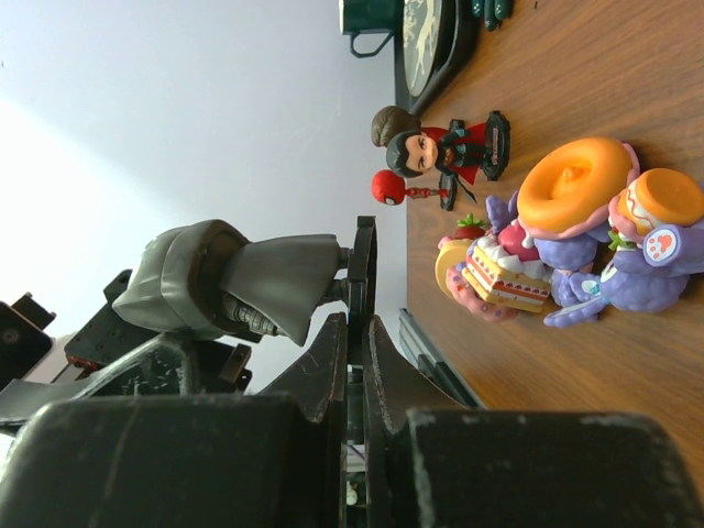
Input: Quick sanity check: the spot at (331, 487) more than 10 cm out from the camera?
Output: no
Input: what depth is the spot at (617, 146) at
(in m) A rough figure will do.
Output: roughly 0.20 m
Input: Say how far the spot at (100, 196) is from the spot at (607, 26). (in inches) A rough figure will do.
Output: roughly 32 in
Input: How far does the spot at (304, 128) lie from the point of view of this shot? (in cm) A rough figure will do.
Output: roughly 78 cm
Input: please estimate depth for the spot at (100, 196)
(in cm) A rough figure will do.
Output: roughly 77 cm
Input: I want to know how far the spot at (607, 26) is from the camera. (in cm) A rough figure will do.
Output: roughly 23 cm
